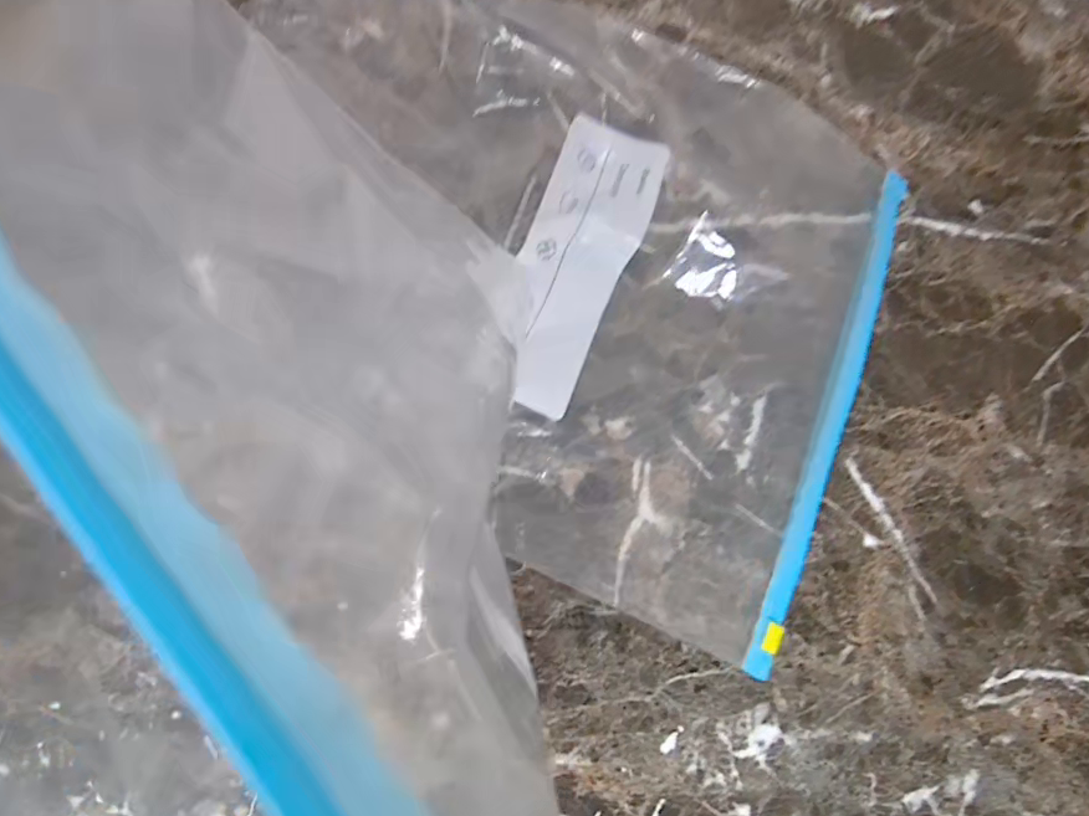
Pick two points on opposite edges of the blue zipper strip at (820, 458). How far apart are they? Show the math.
Physical size ~ 26.6 cm
Edge pixels: (756, 678), (902, 179)
Apparent size = sqrt((902 - 756)**2 + (678 - 179)**2) = 520 px
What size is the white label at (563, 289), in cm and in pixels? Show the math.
Physical size ~ 14.3 cm
Edge pixels: (518, 404), (625, 136)
Apparent size = sqrt((625 - 518)**2 + (404 - 136)**2) = 289 px
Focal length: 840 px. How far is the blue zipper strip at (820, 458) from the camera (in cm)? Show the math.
Depth = focal length * physical size / apparent size = 840 * 26.6 / 520 = 43.0 cm
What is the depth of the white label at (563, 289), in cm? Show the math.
Depth = focal length * physical size / apparent size = 840 * 14.3 / 289 = 41.6 cm
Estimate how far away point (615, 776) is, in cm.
40.3
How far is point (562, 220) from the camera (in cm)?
41.7
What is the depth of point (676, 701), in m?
0.411
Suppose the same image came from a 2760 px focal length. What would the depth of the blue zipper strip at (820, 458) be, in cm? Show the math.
Depth = focal length * physical size / apparent size = 2760 * 26.6 / 520 = 141.2 cm
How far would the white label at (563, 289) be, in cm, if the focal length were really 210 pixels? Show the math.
Depth = focal length * physical size / apparent size = 210 * 14.3 / 289 = 10.4 cm
